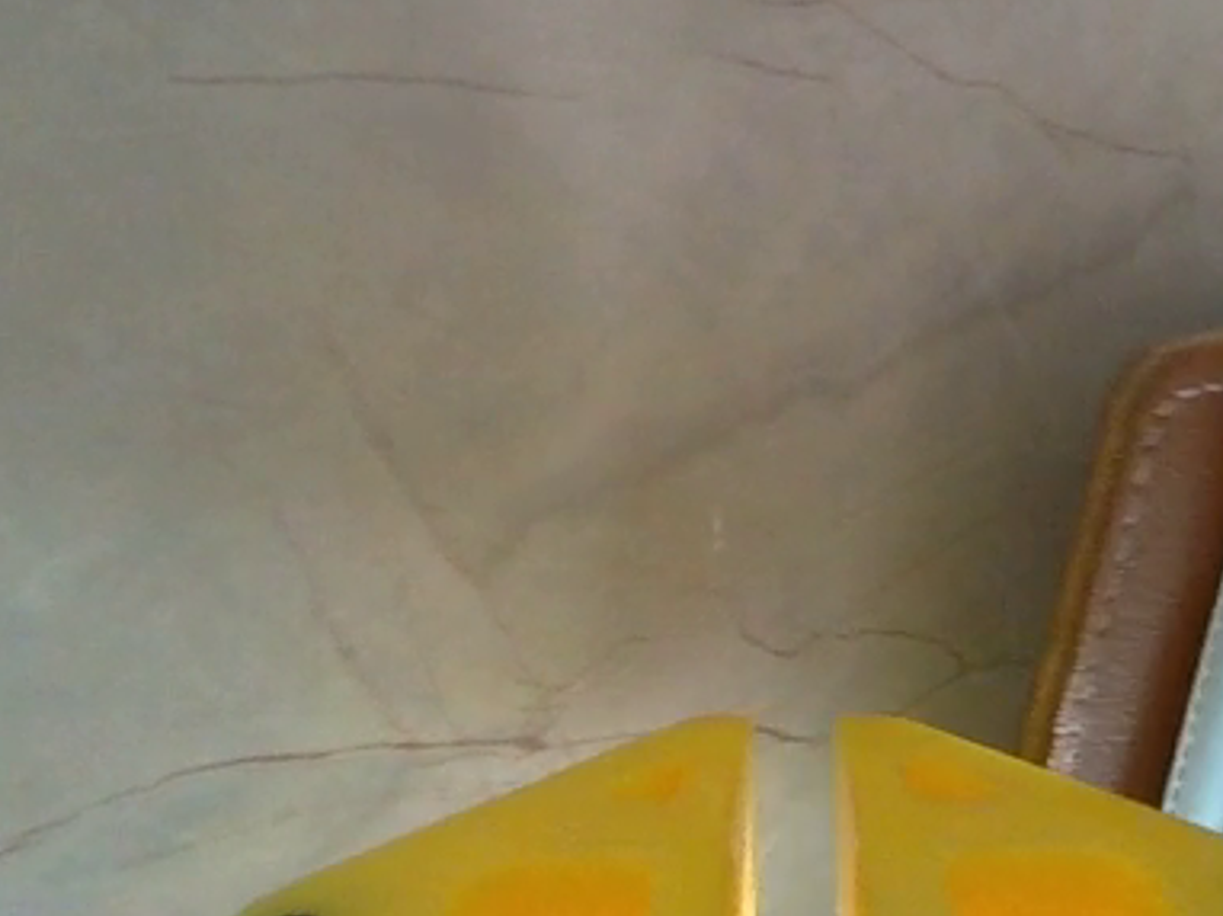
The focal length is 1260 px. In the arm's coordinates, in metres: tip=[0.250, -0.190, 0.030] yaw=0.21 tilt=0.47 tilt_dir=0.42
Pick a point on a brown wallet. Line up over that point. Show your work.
Brown wallet: pixel (1192, 411)
Spot straight below the gripper: (721, 676)
Gap right in the image: about 0.034 m
Gap up in the image: about 0.024 m
Image right, in the arm's axes = (cos(yaw), sin(yaw)) = (cos(0.21), sin(0.21)) = (0.978, 0.208)
Image up, in the arm's axes = (-sin(yaw), cos(yaw)) = (-0.208, 0.978)
Move = gap right * image right + gap up * image up = 0.034 * (0.978, 0.208) + 0.024 * (-0.208, 0.978) = (0.028, 0.031) m
New position = tip + move = (0.250, -0.190) + (0.028, 0.031) = (0.278, -0.159) m
Distance to move = sqrt(0.028^2 + 0.031^2) = 0.042 m
Lined up already (within 0.02 m)? 0.042 >= 0.02, so no
